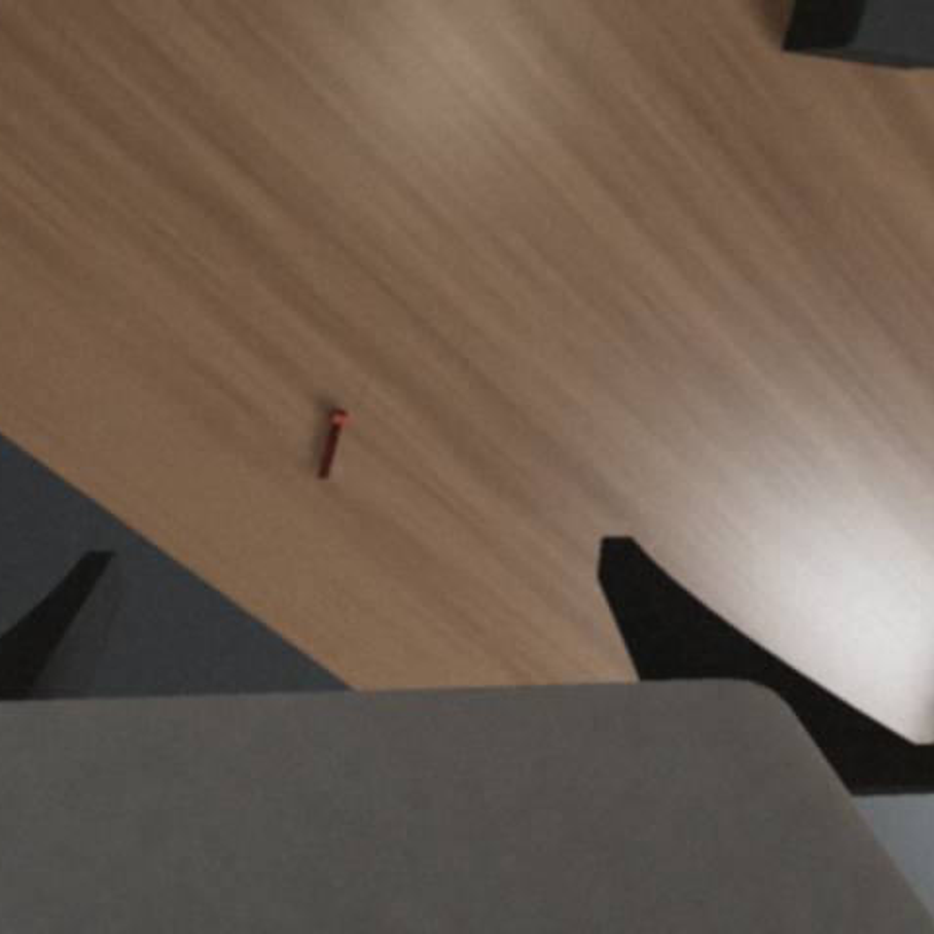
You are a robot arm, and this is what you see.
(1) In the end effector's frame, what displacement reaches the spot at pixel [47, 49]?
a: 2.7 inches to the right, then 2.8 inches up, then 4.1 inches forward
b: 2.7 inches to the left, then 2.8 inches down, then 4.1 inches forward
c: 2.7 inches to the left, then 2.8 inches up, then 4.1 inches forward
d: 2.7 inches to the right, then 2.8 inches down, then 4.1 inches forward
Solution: c: 2.7 inches to the left, then 2.8 inches up, then 4.1 inches forward
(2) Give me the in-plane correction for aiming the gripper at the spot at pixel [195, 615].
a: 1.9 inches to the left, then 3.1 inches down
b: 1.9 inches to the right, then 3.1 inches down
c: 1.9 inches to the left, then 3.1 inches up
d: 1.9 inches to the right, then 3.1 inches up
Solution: a: 1.9 inches to the left, then 3.1 inches down
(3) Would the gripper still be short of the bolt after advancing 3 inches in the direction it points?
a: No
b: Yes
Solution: b: Yes
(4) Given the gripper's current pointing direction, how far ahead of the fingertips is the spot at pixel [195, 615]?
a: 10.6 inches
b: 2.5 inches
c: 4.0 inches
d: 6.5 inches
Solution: c: 4.0 inches
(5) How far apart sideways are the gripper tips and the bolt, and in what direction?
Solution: 0.3 inches to the left
